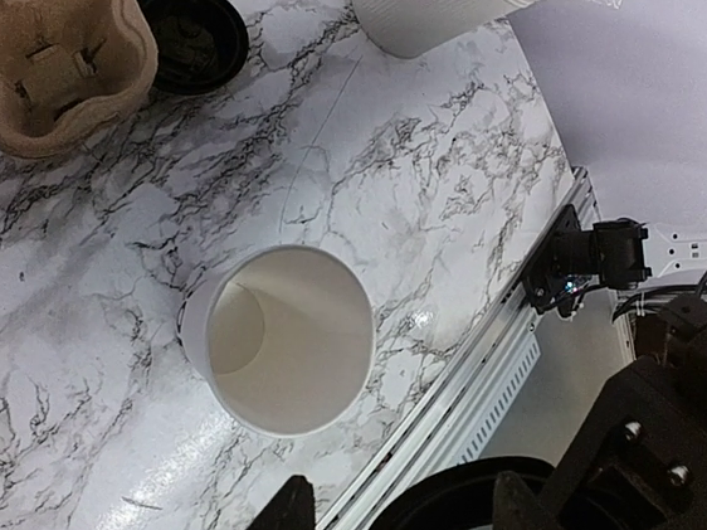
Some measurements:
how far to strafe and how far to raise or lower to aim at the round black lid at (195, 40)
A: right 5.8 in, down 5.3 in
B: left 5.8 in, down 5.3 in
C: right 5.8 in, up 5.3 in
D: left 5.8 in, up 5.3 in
D: left 5.8 in, up 5.3 in

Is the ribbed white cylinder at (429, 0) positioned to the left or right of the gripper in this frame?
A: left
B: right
B: right

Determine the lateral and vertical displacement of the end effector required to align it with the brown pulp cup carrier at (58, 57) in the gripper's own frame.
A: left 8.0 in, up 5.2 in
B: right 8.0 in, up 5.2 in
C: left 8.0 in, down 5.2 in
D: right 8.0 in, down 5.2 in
A: left 8.0 in, up 5.2 in

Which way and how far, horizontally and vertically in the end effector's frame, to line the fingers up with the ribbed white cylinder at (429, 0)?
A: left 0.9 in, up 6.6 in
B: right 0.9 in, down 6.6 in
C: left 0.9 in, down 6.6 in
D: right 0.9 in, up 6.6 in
D: right 0.9 in, up 6.6 in

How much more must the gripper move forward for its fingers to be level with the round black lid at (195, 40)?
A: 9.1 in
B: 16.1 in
A: 9.1 in

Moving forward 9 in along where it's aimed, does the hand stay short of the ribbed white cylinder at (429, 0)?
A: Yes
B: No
A: Yes

